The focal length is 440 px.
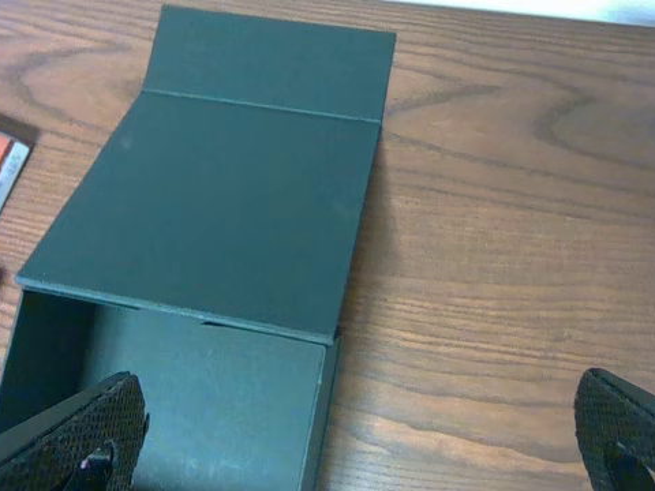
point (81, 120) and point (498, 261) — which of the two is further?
point (81, 120)

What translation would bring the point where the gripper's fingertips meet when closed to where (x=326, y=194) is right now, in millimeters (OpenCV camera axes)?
(-5, -71, 218)

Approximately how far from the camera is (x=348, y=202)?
0.309 meters

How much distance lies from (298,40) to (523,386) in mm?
324

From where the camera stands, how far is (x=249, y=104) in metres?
0.364

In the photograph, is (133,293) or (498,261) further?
(498,261)

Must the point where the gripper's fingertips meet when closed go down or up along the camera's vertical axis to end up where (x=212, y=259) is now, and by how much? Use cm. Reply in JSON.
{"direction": "up", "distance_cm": 2.5}

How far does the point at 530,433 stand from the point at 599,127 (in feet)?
0.774

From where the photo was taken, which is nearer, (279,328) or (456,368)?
(279,328)

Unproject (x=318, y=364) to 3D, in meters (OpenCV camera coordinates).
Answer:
(-0.006, 0.089, 0.334)

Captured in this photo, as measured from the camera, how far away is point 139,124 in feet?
1.172

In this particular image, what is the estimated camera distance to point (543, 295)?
0.319 m

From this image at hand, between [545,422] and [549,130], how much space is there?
0.219 meters

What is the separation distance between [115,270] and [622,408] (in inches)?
11.02

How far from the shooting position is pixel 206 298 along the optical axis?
10.65 inches

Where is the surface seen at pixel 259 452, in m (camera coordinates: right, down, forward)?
(-0.050, 0.154, 0.333)

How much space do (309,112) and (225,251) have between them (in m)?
0.139

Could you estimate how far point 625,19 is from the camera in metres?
0.335

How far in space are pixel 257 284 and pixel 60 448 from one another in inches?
7.98

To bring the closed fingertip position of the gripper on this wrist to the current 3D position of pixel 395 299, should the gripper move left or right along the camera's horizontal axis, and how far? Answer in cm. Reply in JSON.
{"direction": "right", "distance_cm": 4.6}

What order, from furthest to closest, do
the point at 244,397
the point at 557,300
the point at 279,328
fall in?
the point at 244,397, the point at 557,300, the point at 279,328

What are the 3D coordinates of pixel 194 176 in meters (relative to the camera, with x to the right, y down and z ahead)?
(-0.096, -0.050, 0.327)

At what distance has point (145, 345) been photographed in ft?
1.160

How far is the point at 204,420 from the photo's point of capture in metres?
0.341

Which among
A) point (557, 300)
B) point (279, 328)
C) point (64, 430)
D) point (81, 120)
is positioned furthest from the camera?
point (81, 120)

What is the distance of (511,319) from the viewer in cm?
32.0

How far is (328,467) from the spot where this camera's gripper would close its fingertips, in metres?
0.263
